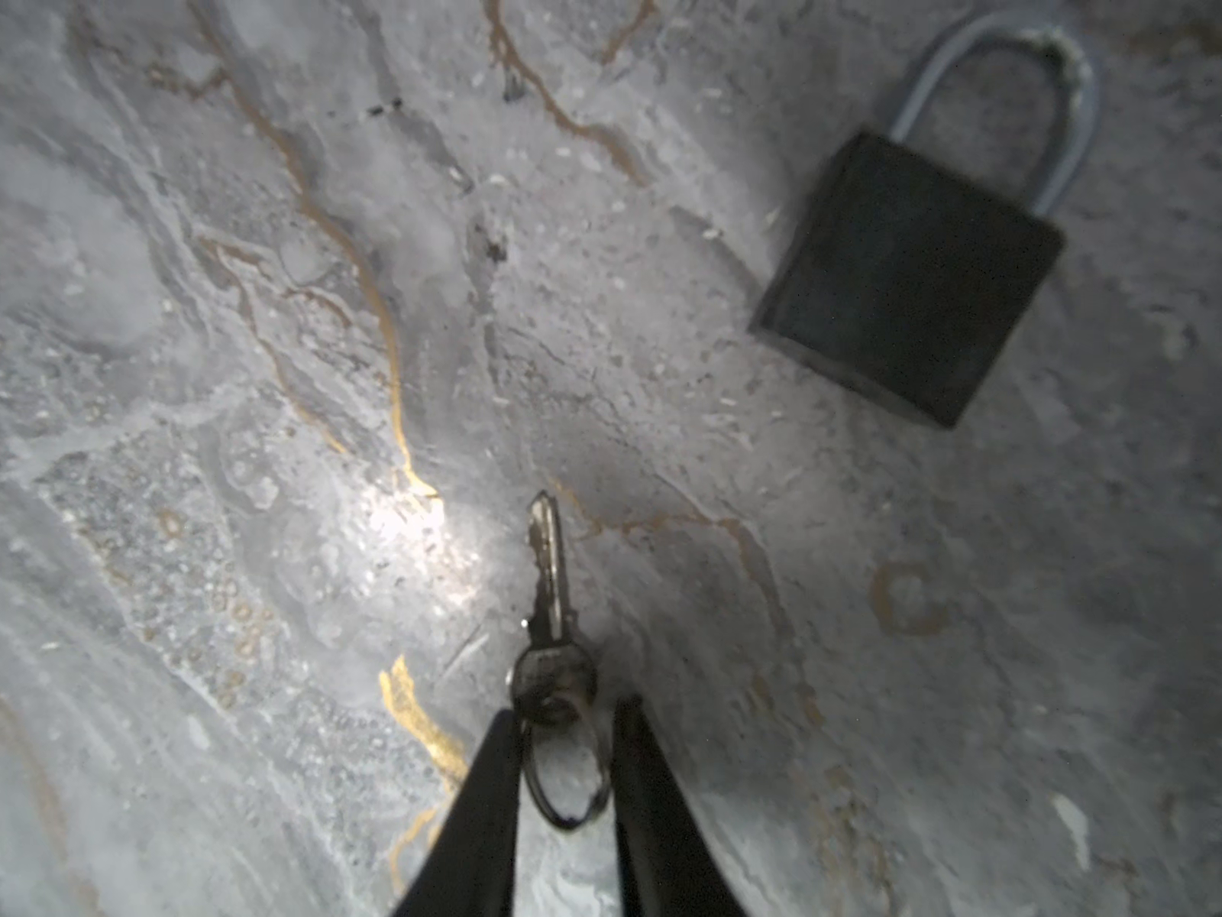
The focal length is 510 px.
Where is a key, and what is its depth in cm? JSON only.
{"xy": [554, 670], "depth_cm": 9.5}
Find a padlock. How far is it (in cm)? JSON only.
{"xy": [915, 265], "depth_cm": 7.1}
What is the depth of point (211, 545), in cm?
10.0
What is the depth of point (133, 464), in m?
0.099
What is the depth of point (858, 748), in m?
0.093
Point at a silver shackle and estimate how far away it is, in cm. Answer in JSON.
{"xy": [991, 30], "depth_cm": 7.4}
